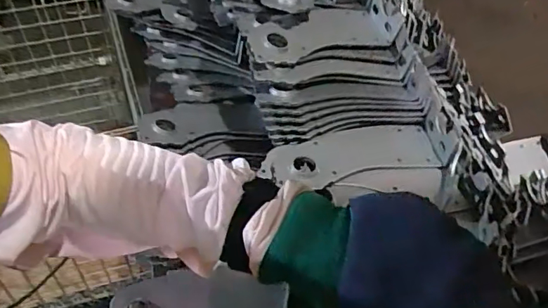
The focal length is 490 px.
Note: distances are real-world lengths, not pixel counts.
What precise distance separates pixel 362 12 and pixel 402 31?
55 millimetres

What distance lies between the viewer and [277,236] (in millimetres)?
317

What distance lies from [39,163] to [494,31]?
3.032 ft

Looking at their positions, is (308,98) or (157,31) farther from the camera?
(157,31)

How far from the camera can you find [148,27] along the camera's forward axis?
69.4cm

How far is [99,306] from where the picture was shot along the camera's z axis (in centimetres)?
124.1

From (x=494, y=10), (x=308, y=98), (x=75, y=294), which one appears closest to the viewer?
(x=308, y=98)

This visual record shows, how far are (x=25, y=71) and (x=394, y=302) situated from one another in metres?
1.315

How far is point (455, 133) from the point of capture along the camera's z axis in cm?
47.1

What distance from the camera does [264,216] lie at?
317 mm

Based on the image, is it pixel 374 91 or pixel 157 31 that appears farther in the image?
pixel 157 31

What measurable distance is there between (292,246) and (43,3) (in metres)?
1.155

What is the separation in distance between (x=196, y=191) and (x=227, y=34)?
0.422 m

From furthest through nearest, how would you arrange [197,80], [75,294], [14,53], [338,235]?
[14,53] → [75,294] → [197,80] → [338,235]

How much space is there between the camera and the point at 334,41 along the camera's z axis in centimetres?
51.1

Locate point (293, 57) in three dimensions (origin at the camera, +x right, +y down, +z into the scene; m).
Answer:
(0.019, -0.093, 0.474)

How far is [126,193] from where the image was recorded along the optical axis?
33.5 cm

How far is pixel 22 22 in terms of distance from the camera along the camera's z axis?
48.52 inches

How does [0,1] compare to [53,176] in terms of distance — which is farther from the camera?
[0,1]

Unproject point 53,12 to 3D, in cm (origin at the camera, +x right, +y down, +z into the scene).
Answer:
(-55.4, -35.5, 123.1)

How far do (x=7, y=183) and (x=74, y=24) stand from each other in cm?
106.4

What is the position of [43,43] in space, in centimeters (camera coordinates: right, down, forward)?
(-60.2, -28.9, 128.4)

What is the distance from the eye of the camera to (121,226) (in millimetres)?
350
